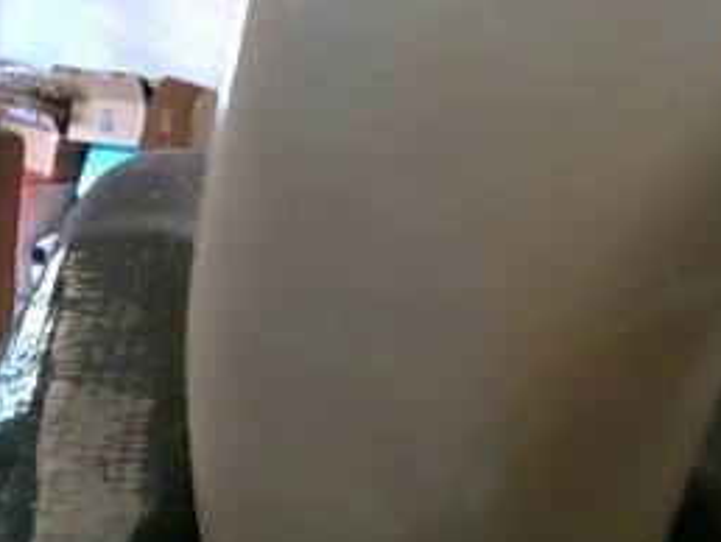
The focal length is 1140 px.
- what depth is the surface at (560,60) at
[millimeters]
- It's 65 mm away.
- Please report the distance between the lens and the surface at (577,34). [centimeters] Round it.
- That's 6 cm.
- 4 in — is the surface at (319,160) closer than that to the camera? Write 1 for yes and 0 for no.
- 1
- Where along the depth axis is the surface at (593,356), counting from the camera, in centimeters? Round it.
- Close to 7 cm.
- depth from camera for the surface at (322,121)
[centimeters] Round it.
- It's roughly 7 cm from the lens.
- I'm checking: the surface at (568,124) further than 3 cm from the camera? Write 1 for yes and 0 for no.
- 1
